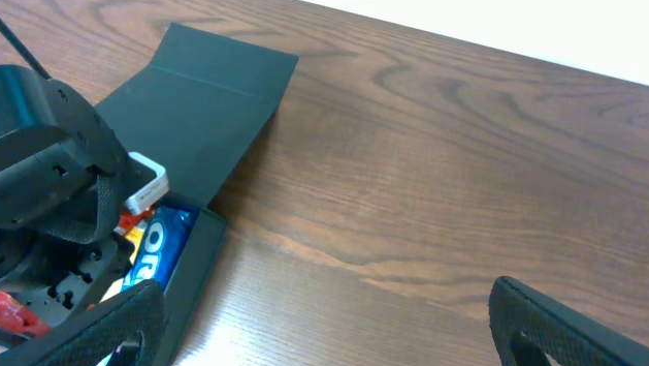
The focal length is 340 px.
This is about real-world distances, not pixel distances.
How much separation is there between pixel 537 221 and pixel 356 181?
0.218 meters

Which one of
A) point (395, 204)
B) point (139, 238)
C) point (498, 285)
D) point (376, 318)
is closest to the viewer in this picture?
point (498, 285)

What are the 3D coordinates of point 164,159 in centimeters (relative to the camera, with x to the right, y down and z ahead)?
(-17.4, -2.5, 36.1)

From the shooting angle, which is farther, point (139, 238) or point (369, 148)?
point (369, 148)

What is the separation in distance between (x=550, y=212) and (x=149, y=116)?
1.628ft

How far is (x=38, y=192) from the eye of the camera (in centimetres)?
17.3

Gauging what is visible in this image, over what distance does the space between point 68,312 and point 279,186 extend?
242 millimetres

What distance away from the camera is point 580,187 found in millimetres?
403

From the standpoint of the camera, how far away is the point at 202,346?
0.371 metres

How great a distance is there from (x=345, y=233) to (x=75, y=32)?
1.623 feet

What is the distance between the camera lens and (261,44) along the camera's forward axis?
1.551 feet

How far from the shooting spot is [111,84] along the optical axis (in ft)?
1.524

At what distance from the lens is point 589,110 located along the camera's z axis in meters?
0.429

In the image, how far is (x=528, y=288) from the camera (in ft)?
0.274

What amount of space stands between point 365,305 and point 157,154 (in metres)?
0.286

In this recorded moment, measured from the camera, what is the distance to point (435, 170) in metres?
0.416

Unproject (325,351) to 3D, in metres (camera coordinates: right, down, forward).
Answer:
(0.001, 0.184, 0.366)

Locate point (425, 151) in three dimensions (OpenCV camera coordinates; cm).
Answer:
(12.8, -4.0, 42.2)

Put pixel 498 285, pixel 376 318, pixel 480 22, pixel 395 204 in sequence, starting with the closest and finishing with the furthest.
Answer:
pixel 498 285 → pixel 376 318 → pixel 395 204 → pixel 480 22

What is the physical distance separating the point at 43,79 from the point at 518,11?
1.589 ft

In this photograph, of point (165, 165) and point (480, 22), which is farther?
point (480, 22)

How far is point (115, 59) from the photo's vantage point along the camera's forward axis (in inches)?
18.71

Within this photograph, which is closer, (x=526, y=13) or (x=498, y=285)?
(x=498, y=285)
